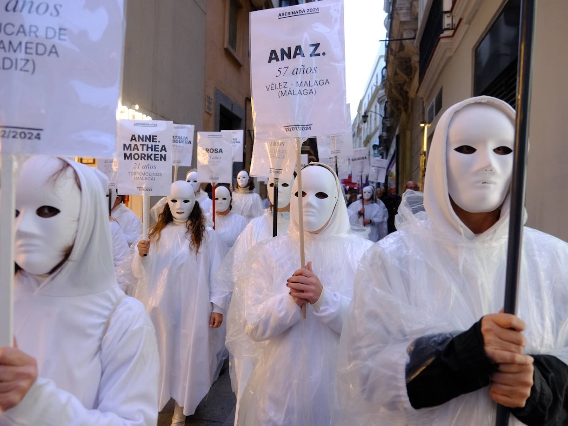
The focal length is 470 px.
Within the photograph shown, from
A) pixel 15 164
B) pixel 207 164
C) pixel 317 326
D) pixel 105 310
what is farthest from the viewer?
pixel 207 164

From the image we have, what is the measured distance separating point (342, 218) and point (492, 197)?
4.67ft

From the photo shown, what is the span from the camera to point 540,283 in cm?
166

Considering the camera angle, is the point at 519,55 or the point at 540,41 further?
the point at 540,41

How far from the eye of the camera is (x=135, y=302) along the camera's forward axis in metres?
1.68

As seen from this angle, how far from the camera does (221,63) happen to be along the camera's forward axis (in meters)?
15.2

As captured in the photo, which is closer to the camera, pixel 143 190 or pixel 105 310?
pixel 105 310

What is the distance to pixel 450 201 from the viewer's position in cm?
177

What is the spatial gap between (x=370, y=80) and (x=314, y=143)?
4107cm

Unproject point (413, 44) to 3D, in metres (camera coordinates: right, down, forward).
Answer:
(4.98, -6.46, 18.20)

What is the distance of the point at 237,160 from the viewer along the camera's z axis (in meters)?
8.48

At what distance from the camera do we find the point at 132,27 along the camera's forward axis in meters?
9.32

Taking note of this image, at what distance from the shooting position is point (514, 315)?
1332 mm

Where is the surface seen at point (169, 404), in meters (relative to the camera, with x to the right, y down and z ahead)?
(-1.20, 2.01, 4.93)

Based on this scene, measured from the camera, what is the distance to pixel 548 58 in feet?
14.1

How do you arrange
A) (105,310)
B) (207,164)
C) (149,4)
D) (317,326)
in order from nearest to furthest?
(105,310) → (317,326) → (207,164) → (149,4)

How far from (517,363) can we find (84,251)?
1.36m

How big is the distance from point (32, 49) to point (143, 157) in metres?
3.17

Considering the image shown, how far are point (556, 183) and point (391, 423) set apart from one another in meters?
3.31

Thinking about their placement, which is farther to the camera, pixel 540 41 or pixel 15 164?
pixel 540 41

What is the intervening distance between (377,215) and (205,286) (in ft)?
23.6

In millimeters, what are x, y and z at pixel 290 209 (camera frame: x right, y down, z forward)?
(46, -23, 3137)

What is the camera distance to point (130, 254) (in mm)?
4546
